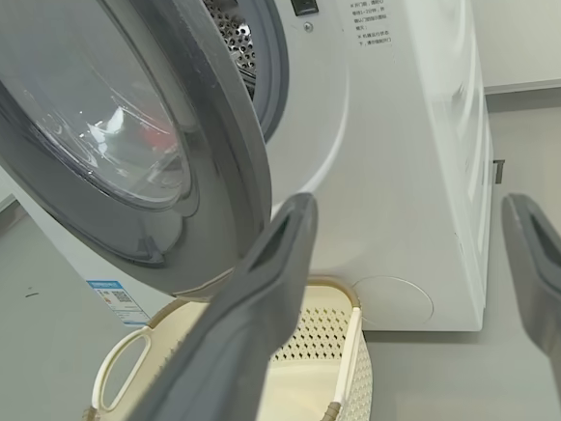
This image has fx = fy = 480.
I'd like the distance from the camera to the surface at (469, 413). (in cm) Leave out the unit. 46.6
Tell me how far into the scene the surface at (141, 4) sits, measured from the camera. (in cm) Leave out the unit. 23.3
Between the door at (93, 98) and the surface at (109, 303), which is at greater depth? surface at (109, 303)
